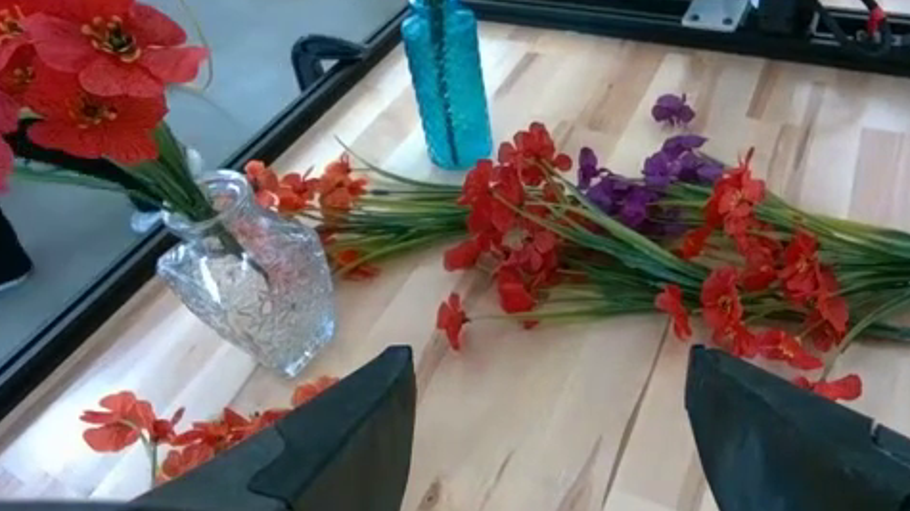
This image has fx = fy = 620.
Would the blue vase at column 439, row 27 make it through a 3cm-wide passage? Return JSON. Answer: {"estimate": false}
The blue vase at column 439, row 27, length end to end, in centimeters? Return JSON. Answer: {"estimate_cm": 12.5}
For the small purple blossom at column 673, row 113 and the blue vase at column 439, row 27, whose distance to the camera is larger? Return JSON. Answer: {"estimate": "small purple blossom"}
